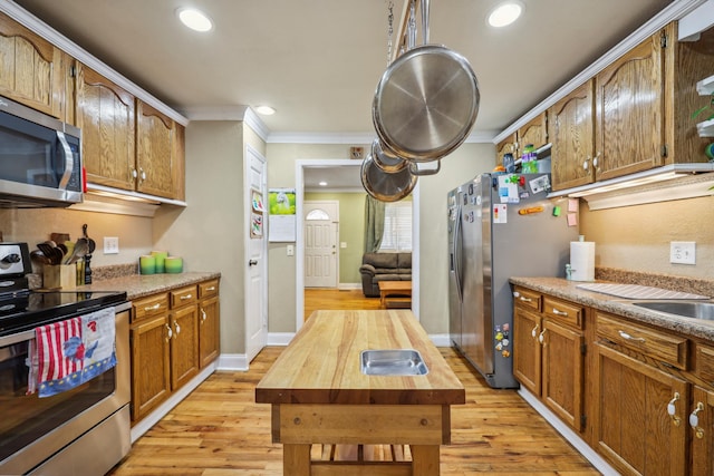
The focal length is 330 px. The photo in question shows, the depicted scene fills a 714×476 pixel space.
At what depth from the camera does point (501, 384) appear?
2.64 metres

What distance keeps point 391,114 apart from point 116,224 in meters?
2.55

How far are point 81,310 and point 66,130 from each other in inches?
37.5

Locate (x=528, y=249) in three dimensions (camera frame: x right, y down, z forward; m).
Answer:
(1.35, 0.09, 2.57)

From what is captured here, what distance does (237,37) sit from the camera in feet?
6.40

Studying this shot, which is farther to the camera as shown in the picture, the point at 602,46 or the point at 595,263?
the point at 595,263

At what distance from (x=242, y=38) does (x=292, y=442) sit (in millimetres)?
2121

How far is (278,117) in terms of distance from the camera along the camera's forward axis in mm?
3230

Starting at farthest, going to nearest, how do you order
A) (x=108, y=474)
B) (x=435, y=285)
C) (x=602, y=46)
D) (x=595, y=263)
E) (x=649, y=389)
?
(x=435, y=285) → (x=595, y=263) → (x=602, y=46) → (x=108, y=474) → (x=649, y=389)

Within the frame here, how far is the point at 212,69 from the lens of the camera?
233 centimetres

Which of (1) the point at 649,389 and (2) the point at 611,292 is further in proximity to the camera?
(2) the point at 611,292

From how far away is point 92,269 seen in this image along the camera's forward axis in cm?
234

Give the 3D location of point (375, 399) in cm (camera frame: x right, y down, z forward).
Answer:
(5, 46, 94)

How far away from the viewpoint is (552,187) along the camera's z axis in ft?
8.29

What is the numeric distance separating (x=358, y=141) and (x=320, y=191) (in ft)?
13.7

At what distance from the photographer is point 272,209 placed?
3719mm

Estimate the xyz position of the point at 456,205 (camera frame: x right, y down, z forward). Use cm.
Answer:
(100, -32, 327)

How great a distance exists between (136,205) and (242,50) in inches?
63.2

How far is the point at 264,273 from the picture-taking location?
3.65 m

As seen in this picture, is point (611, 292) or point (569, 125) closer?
point (611, 292)

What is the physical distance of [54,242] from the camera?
2.03 metres

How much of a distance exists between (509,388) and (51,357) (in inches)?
114

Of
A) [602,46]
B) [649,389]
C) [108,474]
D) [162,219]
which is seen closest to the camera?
[649,389]
